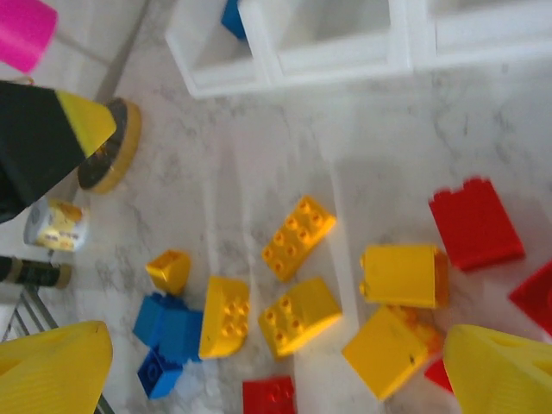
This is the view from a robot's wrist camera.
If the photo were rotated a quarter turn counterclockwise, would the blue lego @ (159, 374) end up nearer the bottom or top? bottom
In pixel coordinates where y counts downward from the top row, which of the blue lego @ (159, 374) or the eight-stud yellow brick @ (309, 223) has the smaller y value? the eight-stud yellow brick
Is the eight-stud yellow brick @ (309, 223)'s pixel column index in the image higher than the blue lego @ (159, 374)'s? yes
